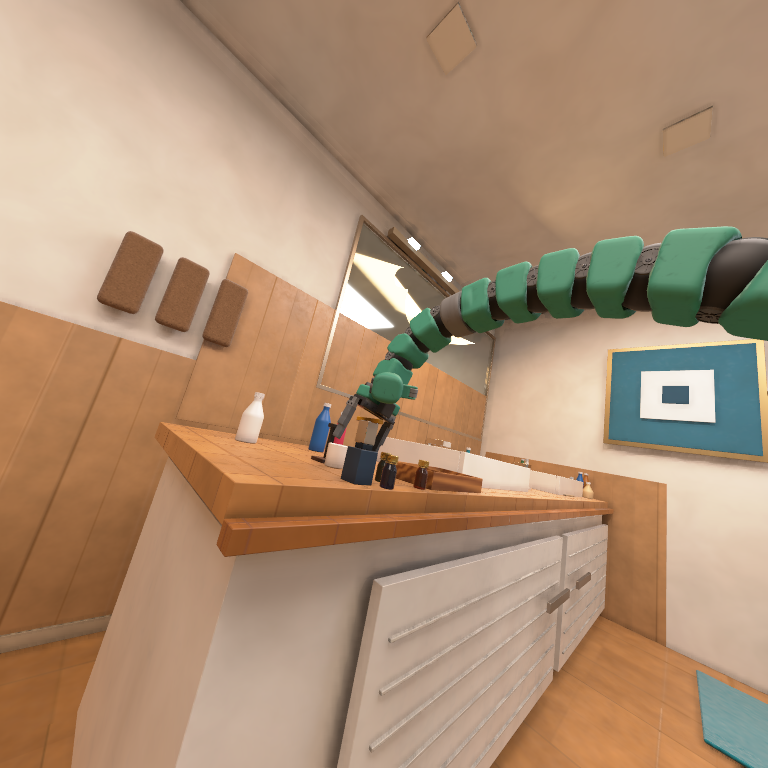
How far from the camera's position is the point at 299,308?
6.123 feet

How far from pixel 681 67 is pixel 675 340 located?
2119 millimetres

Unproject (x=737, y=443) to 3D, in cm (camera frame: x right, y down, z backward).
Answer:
(266.8, 44.9, -212.4)

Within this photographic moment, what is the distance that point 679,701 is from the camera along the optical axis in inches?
61.65

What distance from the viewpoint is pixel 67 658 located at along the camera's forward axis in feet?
3.530

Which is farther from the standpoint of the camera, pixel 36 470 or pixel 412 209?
pixel 412 209

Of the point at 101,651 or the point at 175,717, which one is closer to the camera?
the point at 175,717

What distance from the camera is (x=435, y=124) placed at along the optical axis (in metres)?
1.749

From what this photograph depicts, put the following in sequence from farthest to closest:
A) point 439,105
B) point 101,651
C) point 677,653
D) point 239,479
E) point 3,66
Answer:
point 677,653, point 439,105, point 3,66, point 101,651, point 239,479

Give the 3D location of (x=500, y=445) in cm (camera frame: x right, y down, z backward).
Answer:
(141.6, 74.8, -342.2)

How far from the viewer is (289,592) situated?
506 mm

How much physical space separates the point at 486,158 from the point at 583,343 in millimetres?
2228

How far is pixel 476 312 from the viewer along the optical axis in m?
0.537

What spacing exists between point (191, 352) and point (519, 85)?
2.234 meters

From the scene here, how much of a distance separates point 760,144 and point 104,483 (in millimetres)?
3700

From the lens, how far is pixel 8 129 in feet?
3.522

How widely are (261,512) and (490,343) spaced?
3818 mm

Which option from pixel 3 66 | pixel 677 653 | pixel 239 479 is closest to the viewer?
pixel 239 479

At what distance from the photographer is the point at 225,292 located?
151.1cm

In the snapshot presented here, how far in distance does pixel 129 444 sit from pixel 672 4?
298.2 cm

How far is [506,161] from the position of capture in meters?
1.872

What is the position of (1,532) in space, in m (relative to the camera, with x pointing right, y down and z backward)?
(-1.424, 0.553, -1.048)

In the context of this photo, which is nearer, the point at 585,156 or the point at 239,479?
the point at 239,479
